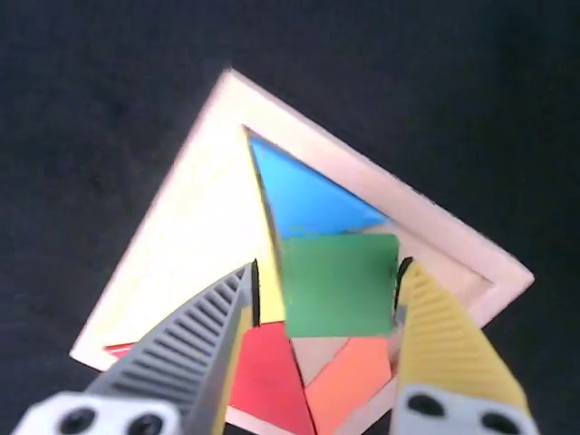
**From this vantage point, how far off is the pale square wooden tray @ (195, 195)? Spell it out.**
One hundred twenty-nine millimetres.

**Which one is closer to the lens, point (291, 269) or point (152, 16), in this image?**
Point (152, 16).

**Depth of the blue wooden triangle @ (308, 195) from the viewer? Spell it out.**
One hundred twenty-seven millimetres.

**Give me the range from the camera to point (38, 307). Spell it out.**
One hundred fifty-six millimetres.

**Distance of point (333, 81) from camera < 200 millimetres? Reply YES or NO.**
YES.

